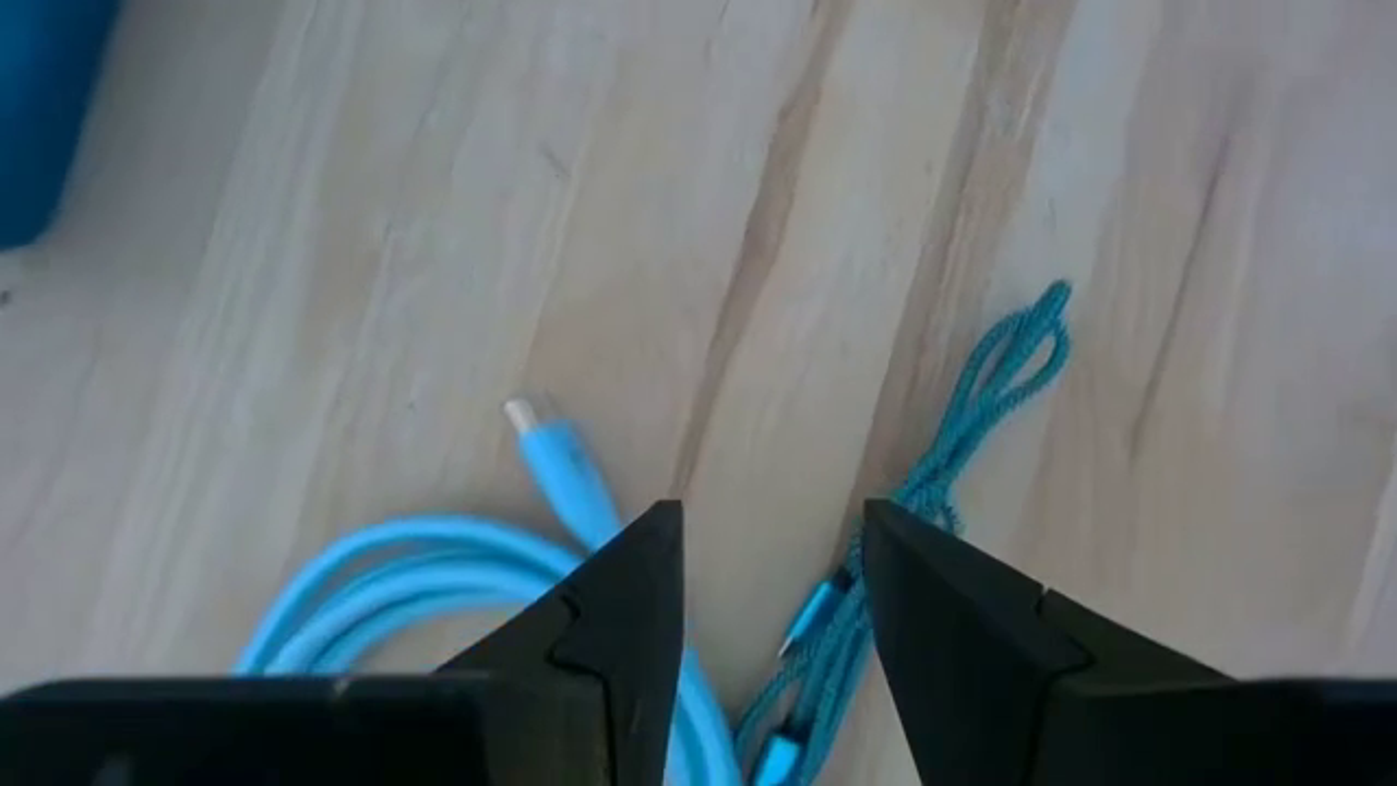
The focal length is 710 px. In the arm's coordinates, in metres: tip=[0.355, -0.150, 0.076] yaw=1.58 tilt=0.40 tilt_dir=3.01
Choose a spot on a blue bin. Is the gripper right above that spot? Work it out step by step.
Blue bin: pixel (46, 138)
Spot straight below the gripper: (725, 486)
Error right in the image ≈ -0.175 m
Error up in the image ≈ 0.090 m
Image right, in the arm's axes = (cos(yaw), sin(yaw)) = (cos(1.58), sin(1.58)) = (-0.009, 1.000)
Image up, in the arm's axes = (-sin(yaw), cos(yaw)) = (-1.000, -0.009)
Move = error right × image right + error up × image up = -0.175 × (-0.009, 1.000) + 0.090 × (-1.000, -0.009) = (-0.088, -0.176) m
New position = tip + move = (0.355, -0.150) + (-0.088, -0.176) = (0.267, -0.326) m
Length of the move = √((-0.088)² + (-0.176)²) = 0.197 m
Lined up (within 0.02 m)? 0.197 ≥ 0.02, so no
